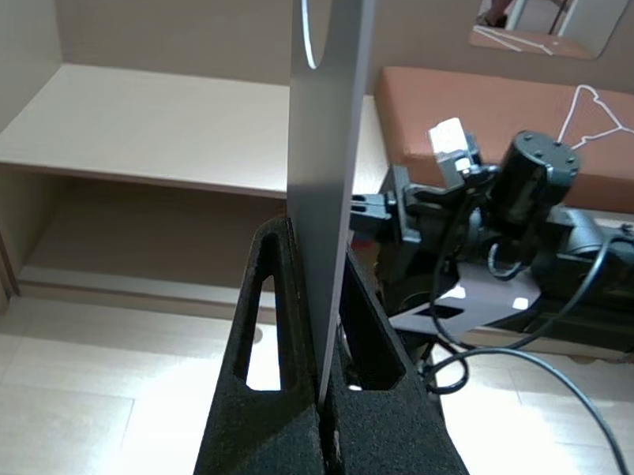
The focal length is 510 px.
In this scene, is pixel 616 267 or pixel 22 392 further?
pixel 22 392

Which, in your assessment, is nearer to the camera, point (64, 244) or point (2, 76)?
point (2, 76)

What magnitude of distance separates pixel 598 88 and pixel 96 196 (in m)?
1.390

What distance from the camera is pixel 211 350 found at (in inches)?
47.18

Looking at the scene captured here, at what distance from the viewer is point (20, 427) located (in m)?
0.971

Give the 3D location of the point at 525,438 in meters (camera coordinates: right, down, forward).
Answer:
(0.450, 0.440, 1.163)

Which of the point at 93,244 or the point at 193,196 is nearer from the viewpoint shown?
the point at 93,244

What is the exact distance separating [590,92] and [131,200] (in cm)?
126.1

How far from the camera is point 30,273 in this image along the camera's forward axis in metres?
1.218

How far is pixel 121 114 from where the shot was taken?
1.187 m

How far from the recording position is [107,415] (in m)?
1.028

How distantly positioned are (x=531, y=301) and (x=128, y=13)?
3.930ft

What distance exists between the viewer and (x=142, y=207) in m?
1.467

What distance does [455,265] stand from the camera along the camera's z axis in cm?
46.3

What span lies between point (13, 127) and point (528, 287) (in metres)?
1.114

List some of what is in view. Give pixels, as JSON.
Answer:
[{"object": "sign", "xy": [328, 123]}]

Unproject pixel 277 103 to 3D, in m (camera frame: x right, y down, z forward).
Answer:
(-0.105, -0.343, 1.323)

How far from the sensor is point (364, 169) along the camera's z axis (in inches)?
44.47
